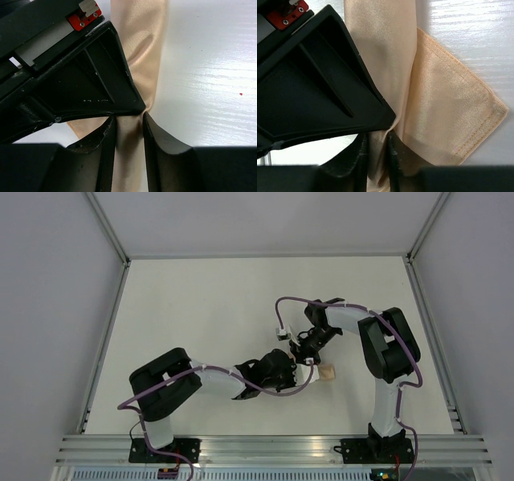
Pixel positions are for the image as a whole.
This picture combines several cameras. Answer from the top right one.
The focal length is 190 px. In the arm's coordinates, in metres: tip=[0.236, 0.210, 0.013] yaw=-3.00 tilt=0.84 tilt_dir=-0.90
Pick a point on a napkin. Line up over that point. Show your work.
Napkin: pixel (449, 112)
Where the gripper would land: (377, 134)
Error right in the picture ≈ 0.051 m
Error up in the picture ≈ 0.020 m
Picture right, in the arm's axes = (cos(yaw), sin(yaw)) = (cos(-3.00), sin(-3.00)) = (-0.990, -0.141)
Picture up, in the arm's axes = (-sin(yaw), cos(yaw)) = (0.141, -0.990)
Move = error right * picture right + error up * picture up = 0.051 * (-0.990, -0.141) + 0.020 * (0.141, -0.990) = (-0.048, -0.027) m
Target = tip + move = (0.236, 0.210) + (-0.048, -0.027) = (0.188, 0.183) m
Distance to move = sqrt((-0.048)^2 + (-0.027)^2) = 0.055 m
Already lined up (within 0.02 m)? 0.055 >= 0.02, so no
